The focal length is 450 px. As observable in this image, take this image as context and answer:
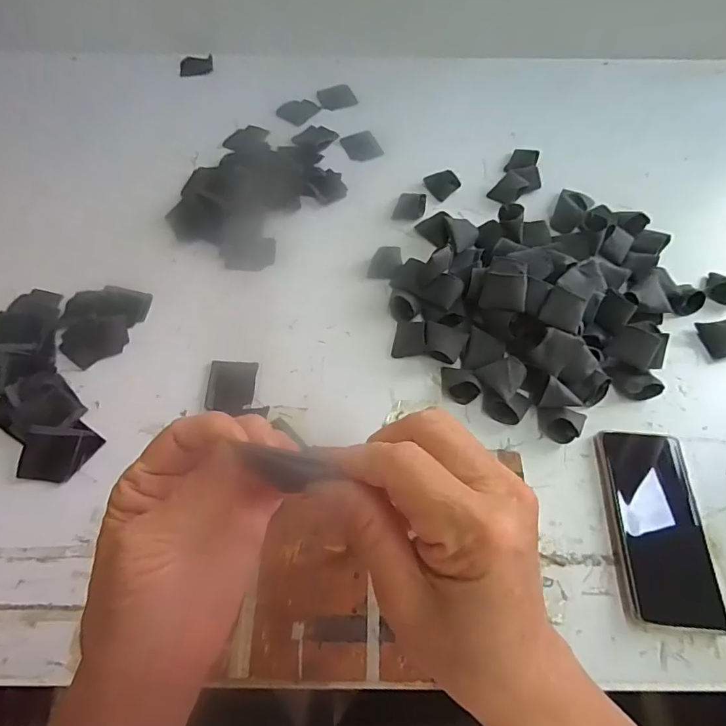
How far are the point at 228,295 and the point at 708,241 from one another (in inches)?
23.43

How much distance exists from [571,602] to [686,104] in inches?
30.31

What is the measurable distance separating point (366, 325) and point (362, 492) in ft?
1.12

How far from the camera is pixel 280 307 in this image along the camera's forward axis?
507mm

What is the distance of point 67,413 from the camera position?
435mm

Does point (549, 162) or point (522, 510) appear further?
point (549, 162)

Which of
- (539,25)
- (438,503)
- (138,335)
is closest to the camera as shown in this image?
(438,503)

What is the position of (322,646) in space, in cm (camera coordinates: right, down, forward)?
(-3.1, 21.7, 34.9)

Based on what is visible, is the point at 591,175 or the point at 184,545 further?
the point at 591,175

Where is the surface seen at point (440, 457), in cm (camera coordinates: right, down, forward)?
(2.8, 3.4, 16.5)

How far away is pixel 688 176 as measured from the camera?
63.3 cm

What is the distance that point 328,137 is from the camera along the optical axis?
2.120ft

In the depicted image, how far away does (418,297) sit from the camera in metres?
0.50

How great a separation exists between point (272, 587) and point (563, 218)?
1.736ft

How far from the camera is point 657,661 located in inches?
14.00

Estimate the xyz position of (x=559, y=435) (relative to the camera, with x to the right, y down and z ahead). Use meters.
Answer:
(0.187, 0.069, 0.435)

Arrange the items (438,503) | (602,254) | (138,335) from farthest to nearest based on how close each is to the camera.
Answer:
(602,254) > (138,335) > (438,503)

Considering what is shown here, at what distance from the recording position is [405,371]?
47.5cm

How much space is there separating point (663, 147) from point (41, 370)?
2.811 ft

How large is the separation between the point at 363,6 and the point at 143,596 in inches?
37.75

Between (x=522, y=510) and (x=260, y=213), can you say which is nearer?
(x=522, y=510)

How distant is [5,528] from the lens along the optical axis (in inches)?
15.74

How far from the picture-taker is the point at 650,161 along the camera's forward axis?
650mm
